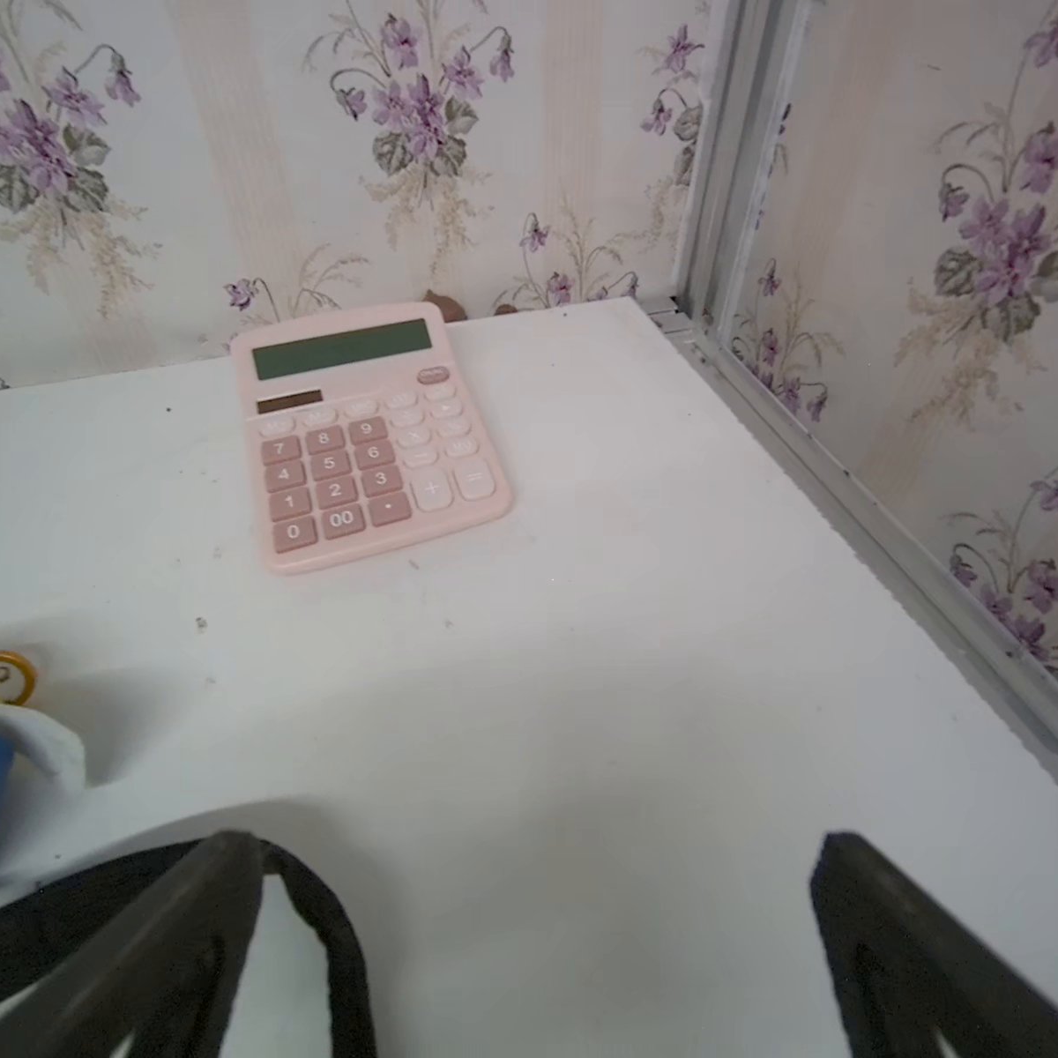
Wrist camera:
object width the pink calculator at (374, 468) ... 11.7 cm
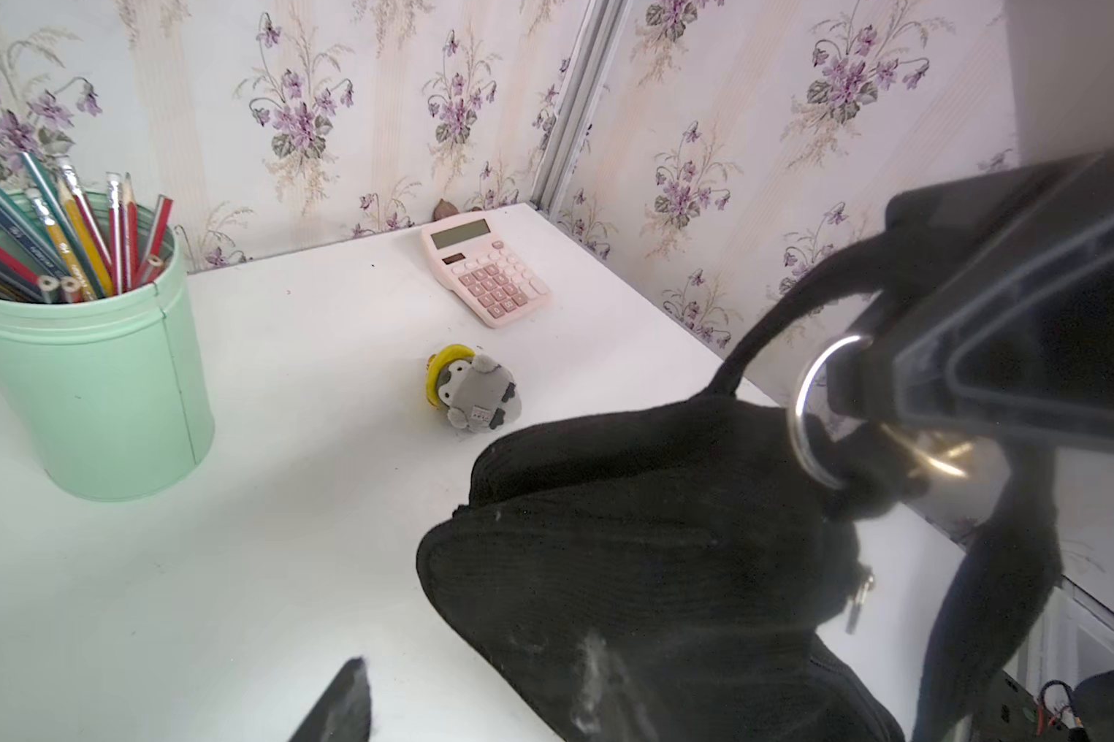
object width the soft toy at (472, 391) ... 8.3 cm
